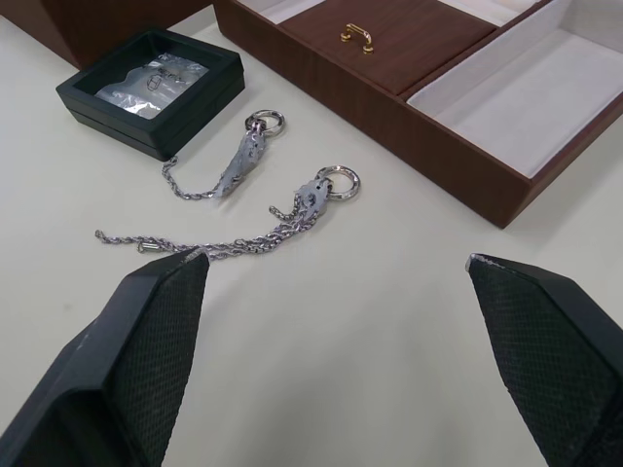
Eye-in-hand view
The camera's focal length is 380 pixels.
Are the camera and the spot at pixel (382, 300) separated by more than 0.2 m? Nope
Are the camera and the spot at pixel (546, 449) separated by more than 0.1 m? Nope
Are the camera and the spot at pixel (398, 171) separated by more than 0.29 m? Nope
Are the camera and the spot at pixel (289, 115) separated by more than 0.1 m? Yep
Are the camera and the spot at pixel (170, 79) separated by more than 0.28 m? Nope
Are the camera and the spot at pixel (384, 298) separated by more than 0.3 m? Nope
